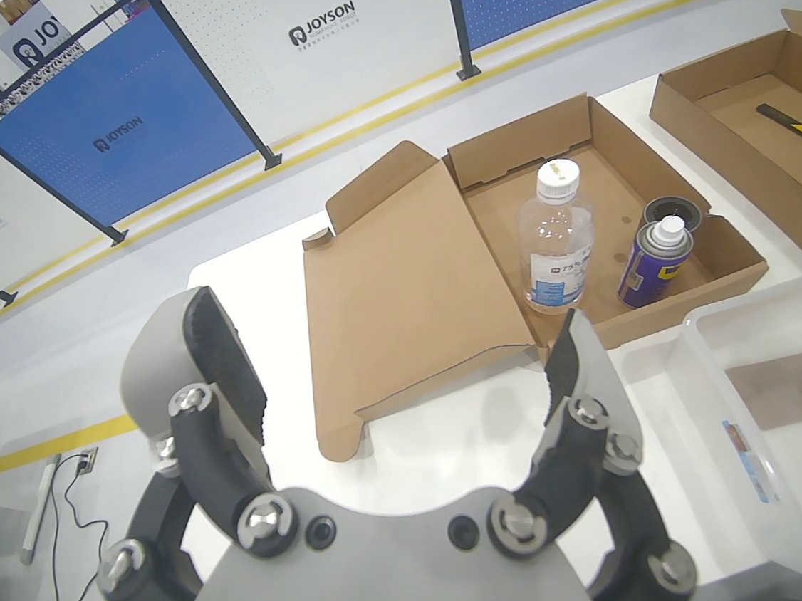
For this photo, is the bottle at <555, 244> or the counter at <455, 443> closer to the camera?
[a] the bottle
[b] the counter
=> a
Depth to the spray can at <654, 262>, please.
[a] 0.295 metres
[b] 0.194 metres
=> a
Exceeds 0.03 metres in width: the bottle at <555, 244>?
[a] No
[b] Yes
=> b
